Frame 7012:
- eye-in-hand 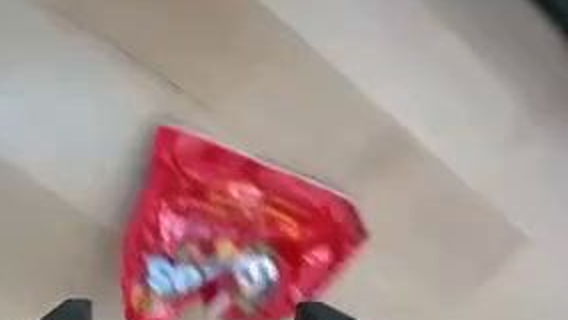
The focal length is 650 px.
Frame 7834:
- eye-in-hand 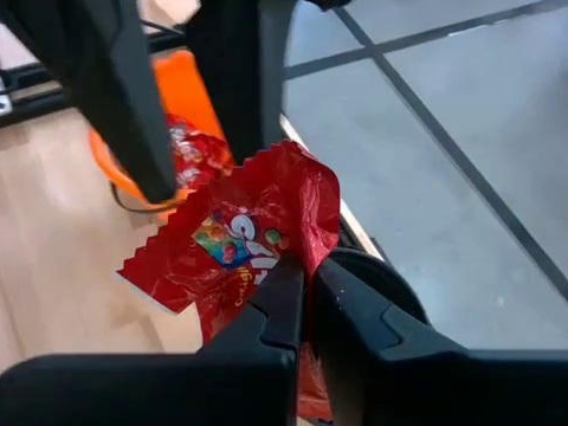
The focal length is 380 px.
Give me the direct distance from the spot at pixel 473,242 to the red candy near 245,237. ~156.8 centimetres
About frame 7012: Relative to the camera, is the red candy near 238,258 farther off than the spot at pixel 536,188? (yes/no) No
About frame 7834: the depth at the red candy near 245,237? ~11.7 centimetres
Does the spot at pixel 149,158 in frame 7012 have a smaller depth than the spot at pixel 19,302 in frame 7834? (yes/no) Yes
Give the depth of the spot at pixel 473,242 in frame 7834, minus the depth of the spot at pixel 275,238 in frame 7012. 127.5 centimetres
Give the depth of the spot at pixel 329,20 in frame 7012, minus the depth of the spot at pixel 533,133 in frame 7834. -160.7 centimetres
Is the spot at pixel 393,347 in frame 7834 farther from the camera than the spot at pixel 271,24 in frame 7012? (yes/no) No
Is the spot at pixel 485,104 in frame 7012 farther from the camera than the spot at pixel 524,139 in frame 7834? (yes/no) No
